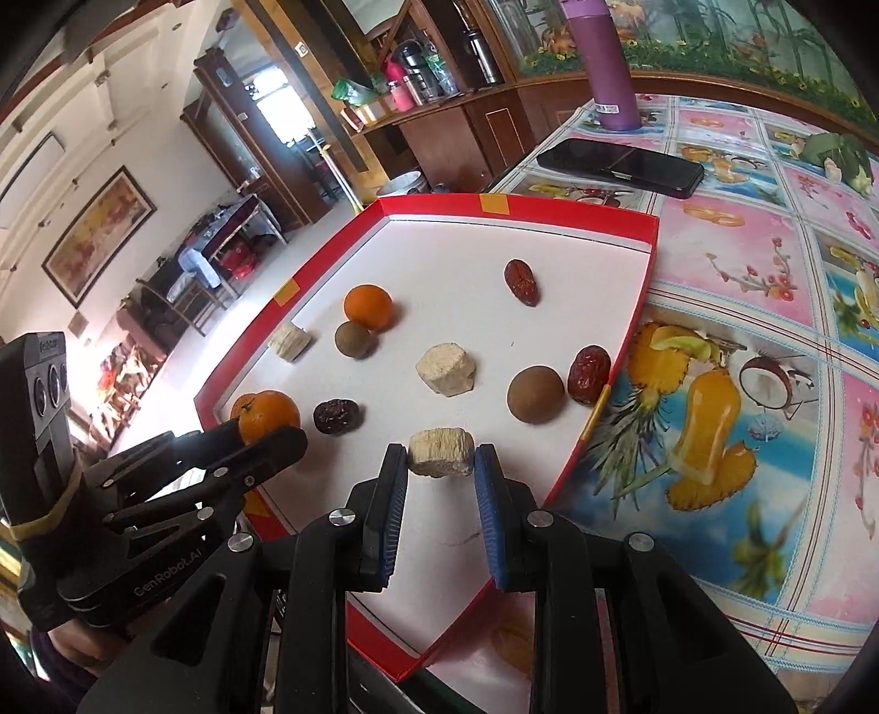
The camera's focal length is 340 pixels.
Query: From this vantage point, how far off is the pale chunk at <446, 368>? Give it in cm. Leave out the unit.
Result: 16.1
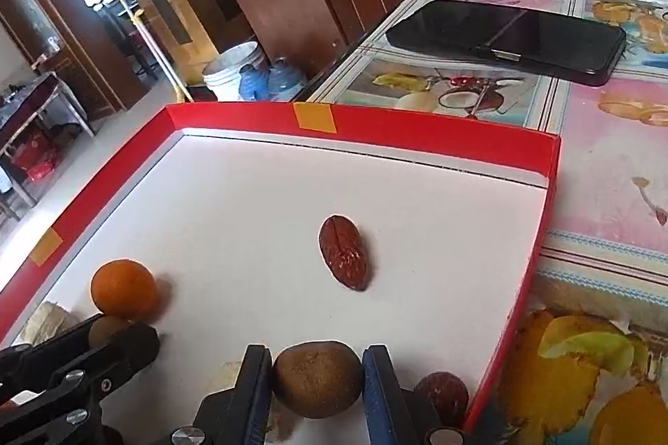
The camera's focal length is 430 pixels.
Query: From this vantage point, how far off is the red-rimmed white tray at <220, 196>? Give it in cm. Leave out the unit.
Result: 23.5
